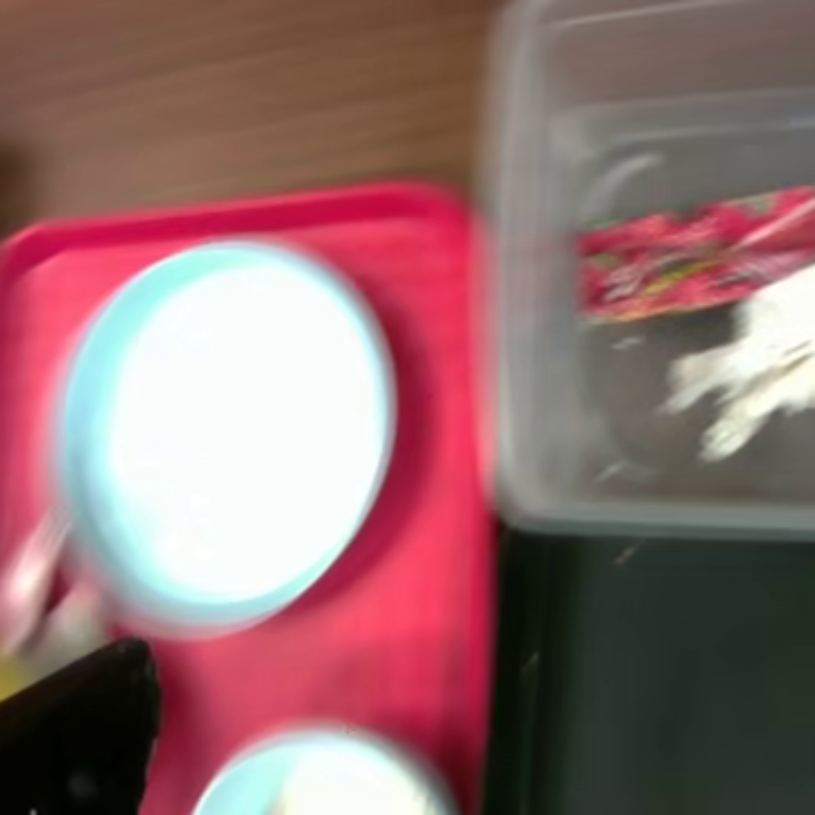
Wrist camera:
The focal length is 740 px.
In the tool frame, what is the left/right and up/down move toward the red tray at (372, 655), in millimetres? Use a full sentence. The sideways and vertical offset from the gripper's axis to the red tray at (372, 655) is 57 millimetres to the left and 174 millimetres down.
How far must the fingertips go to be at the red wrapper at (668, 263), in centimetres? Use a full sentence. Measured from the fingertips, the red wrapper at (668, 263) is 25.0 centimetres away.
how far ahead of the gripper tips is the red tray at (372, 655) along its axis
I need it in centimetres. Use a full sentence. Along where the gripper points, the separation between its tips and the red tray at (372, 655) is 18.7 centimetres.
